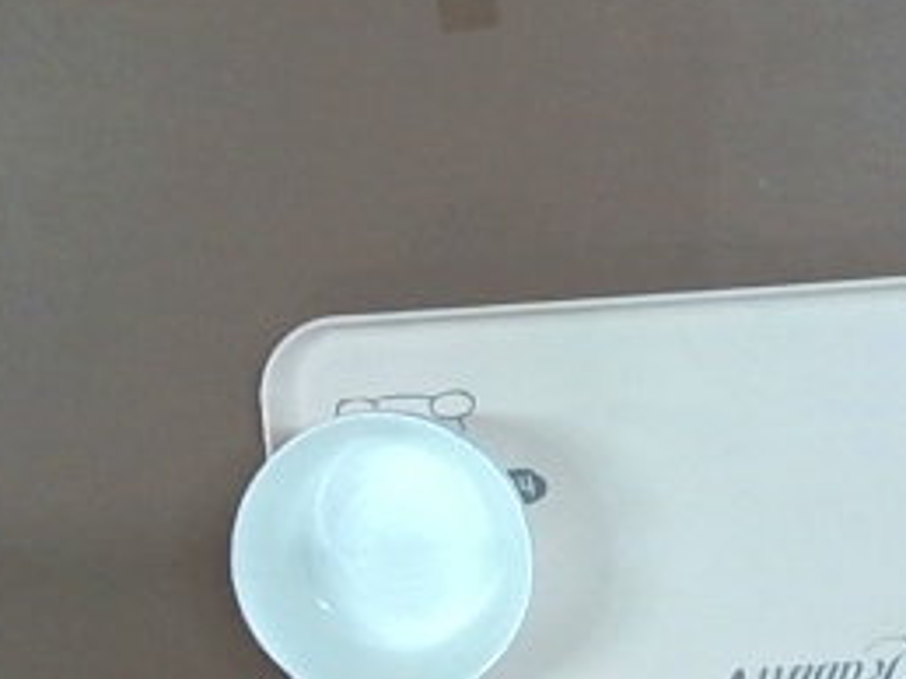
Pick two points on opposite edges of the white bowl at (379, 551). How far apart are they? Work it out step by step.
True size ≈ 11.9 cm
Edge pixels: (232, 560), (529, 560)
Apparent size = 529 - 232 = 297 px
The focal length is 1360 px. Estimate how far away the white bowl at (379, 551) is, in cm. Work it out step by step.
Distance = focal length * true size / apparent size = 1360 * 11.9 / 297 = 54.5 cm
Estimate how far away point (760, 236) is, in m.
0.567
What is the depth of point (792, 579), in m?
0.589
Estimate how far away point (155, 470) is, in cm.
58.5
